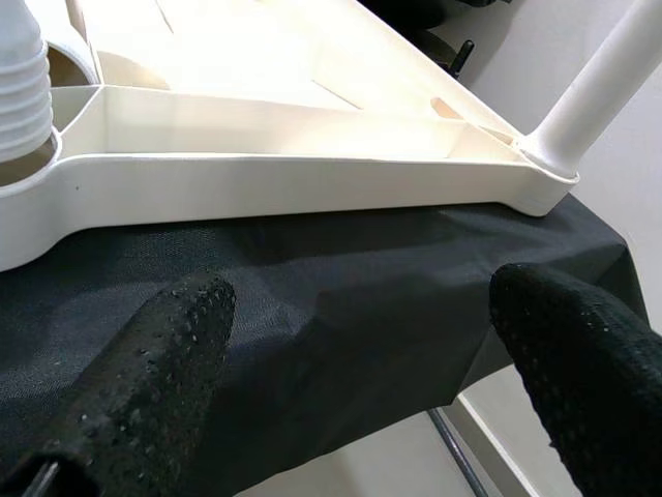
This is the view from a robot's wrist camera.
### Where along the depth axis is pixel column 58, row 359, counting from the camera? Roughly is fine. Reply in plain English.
About 5 in.

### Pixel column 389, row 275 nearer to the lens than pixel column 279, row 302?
No.

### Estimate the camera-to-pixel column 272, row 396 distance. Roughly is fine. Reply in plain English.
It's 7 in away.

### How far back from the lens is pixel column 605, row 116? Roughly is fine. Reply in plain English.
11 in, roughly.

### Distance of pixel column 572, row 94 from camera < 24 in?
Yes.

